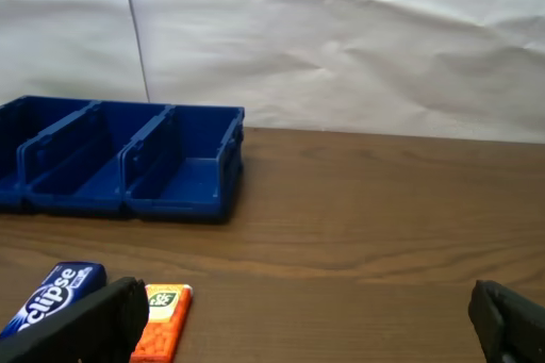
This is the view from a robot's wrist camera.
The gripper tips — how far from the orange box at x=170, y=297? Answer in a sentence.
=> The Euclidean distance from the gripper fingertips to the orange box at x=170, y=297 is 21.5 cm.
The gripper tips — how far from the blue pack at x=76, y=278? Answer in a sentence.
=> The Euclidean distance from the gripper fingertips to the blue pack at x=76, y=278 is 26.0 cm.
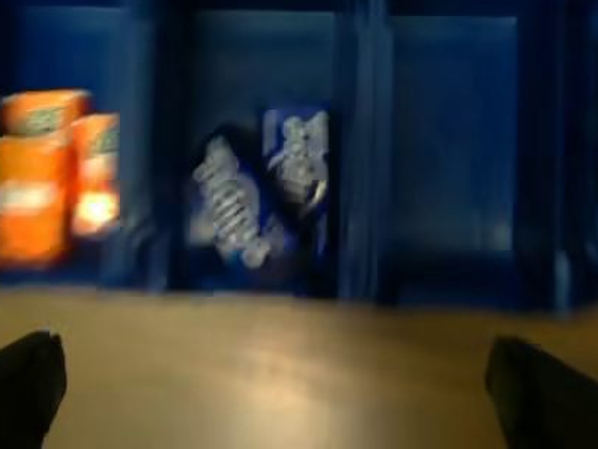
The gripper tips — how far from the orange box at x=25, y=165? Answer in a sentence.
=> The Euclidean distance from the gripper fingertips to the orange box at x=25, y=165 is 19.3 cm.
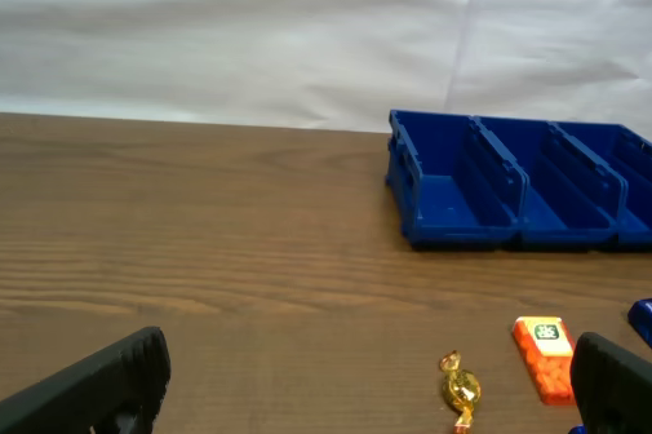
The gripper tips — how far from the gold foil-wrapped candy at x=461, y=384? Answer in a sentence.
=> The Euclidean distance from the gripper fingertips to the gold foil-wrapped candy at x=461, y=384 is 20.2 cm.
